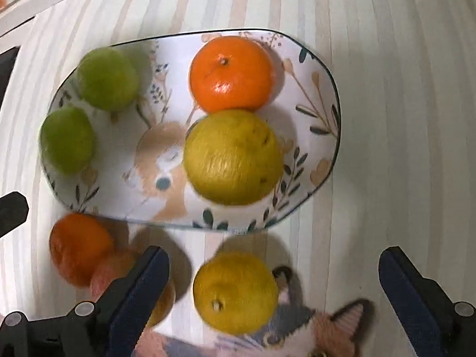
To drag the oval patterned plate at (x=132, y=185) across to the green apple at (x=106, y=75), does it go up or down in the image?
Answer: up
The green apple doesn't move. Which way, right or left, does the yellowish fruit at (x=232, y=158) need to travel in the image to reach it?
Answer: left
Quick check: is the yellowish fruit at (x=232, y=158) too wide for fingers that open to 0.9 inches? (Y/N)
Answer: Y
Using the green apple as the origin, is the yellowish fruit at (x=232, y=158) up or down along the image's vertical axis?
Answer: down
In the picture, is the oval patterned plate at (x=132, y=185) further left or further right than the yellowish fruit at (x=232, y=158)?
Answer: left
